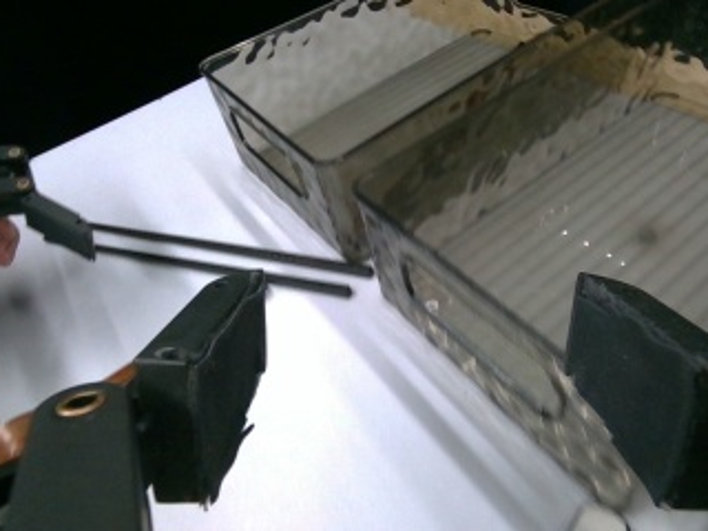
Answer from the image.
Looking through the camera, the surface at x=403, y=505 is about 19.3 cm away.
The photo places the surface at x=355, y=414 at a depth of 22.2 cm.
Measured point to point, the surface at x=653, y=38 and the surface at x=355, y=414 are 28.4 cm apart.
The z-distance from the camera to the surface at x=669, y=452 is 7.0 cm.
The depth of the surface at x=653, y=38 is 28.6 cm.
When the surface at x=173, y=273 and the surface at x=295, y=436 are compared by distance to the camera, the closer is the surface at x=295, y=436.
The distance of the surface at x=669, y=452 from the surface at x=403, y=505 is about 14.3 cm.
